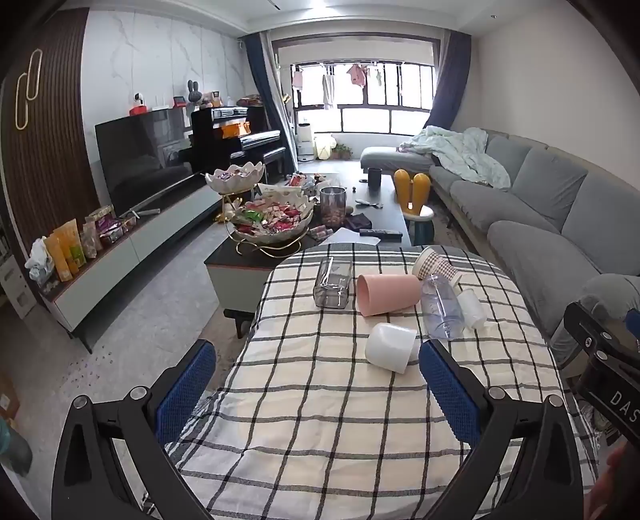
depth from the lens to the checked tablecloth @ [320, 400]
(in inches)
12.0
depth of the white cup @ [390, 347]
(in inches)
12.2
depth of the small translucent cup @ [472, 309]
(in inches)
14.6
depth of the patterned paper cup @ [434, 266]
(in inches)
17.8
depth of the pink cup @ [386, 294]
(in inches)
15.7
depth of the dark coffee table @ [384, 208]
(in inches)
43.1
